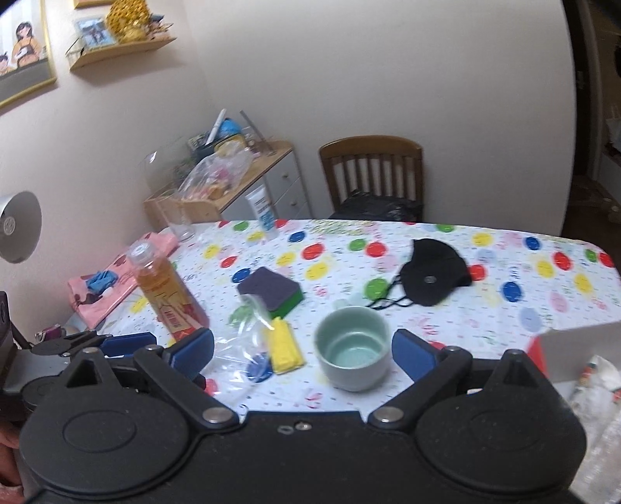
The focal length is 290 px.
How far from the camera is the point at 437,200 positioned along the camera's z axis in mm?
1150

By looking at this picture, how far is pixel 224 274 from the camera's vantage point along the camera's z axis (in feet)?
1.94

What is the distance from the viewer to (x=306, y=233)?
2.092 feet

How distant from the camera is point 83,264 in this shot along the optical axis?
715mm

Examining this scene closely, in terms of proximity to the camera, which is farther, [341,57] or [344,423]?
[341,57]

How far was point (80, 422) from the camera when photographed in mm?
41

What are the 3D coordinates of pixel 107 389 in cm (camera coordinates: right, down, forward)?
(-5.0, 3.2, 5.5)

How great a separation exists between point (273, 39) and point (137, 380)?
1.29m

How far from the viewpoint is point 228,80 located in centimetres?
110.2

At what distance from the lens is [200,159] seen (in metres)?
1.00

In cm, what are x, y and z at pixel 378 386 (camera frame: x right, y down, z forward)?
(8.9, 14.8, 32.0)

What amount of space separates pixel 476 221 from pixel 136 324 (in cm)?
131.9

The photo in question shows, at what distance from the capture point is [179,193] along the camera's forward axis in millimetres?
849

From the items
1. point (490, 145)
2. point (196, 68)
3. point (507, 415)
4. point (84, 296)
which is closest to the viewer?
point (507, 415)

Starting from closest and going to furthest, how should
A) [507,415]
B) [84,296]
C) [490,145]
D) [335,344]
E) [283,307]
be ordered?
1. [507,415]
2. [335,344]
3. [283,307]
4. [84,296]
5. [490,145]

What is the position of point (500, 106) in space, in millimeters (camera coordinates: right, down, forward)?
(748, -604, 791)

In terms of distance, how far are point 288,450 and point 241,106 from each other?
139.5 cm

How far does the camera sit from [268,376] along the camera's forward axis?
37.1 cm

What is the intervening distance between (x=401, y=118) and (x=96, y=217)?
116.3 centimetres

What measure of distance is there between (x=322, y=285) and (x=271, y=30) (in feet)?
3.59

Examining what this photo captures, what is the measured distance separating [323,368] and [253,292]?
0.708ft

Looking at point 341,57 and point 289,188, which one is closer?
point 341,57

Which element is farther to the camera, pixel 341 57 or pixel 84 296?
pixel 341 57
